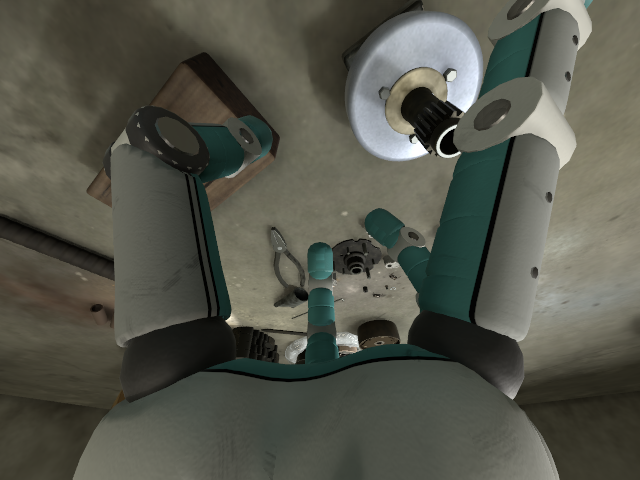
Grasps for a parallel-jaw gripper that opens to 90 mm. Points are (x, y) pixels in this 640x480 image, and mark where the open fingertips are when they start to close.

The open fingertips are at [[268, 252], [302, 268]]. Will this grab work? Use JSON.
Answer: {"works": false, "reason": "finger_hits_object"}

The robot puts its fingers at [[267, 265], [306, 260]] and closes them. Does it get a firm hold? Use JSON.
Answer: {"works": true}

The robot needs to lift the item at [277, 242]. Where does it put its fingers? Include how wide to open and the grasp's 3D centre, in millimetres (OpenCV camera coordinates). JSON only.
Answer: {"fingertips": [[266, 263], [305, 258]], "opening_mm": 77, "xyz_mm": [-64, 39, 446]}

